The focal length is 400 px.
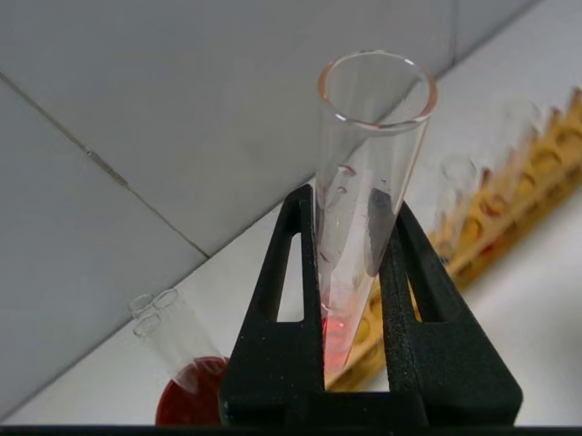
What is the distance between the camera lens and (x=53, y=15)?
0.251 metres

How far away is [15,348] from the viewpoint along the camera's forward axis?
1.312 feet

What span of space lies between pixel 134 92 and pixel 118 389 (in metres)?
0.308

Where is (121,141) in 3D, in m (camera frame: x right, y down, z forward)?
(-0.136, -0.062, 0.325)

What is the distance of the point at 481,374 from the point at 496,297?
1.080 ft

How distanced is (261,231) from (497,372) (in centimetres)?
40.9

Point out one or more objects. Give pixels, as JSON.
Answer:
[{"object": "tube", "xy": [371, 130]}]

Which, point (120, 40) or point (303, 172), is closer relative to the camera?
point (120, 40)

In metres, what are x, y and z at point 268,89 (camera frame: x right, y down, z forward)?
(-0.021, -0.120, 0.371)

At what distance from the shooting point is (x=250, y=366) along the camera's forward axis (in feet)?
0.244

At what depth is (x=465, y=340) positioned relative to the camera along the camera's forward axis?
7.4cm

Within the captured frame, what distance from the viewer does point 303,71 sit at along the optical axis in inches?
14.97

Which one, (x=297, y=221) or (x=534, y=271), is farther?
(x=534, y=271)

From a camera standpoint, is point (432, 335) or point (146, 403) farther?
point (146, 403)

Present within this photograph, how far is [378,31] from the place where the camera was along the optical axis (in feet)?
1.308

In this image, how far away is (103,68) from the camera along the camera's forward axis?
0.934 ft

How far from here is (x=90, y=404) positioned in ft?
1.407

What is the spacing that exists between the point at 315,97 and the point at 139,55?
178mm
